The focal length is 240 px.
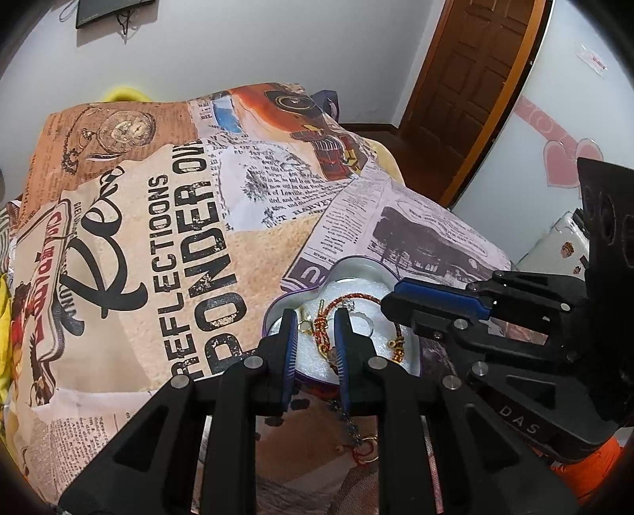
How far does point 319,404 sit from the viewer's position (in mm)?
135

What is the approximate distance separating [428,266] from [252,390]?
8.01 inches

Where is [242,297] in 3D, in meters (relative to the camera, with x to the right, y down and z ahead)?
(-0.058, 0.032, 0.179)

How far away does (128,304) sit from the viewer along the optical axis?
14.6 centimetres

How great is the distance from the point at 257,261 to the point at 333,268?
0.067 meters

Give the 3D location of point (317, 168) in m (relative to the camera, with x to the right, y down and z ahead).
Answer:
(0.000, -0.120, 0.324)

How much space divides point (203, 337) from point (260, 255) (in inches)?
3.24

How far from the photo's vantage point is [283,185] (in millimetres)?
270

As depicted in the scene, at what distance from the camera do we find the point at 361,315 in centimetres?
15.8

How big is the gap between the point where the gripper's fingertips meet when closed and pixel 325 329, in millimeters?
22

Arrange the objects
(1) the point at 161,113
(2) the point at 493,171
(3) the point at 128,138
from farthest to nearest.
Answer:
(2) the point at 493,171 → (1) the point at 161,113 → (3) the point at 128,138

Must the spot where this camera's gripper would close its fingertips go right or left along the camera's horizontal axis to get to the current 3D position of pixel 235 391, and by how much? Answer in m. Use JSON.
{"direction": "left", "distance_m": 0.025}

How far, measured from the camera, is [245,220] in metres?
0.216

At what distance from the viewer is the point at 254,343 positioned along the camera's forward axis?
0.517 feet

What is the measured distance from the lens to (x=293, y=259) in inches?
8.27

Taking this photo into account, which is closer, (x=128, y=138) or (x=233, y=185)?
(x=233, y=185)

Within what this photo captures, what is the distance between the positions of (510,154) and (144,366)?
1.290m

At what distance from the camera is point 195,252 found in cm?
19.1

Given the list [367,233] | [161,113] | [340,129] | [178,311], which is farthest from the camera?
[340,129]

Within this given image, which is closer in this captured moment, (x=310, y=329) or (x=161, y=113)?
(x=310, y=329)

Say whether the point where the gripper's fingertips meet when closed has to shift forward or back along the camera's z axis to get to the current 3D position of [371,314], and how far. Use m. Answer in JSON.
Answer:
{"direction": "forward", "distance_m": 0.028}

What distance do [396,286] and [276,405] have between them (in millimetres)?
100

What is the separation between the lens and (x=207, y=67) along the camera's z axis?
2.809ft

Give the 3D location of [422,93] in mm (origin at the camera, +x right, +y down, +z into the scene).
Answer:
(856, -1328, 1533)

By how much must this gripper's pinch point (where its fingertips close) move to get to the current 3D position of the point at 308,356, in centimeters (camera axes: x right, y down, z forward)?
(-0.6, 2.5, 0.5)

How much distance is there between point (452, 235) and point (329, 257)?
0.159 meters
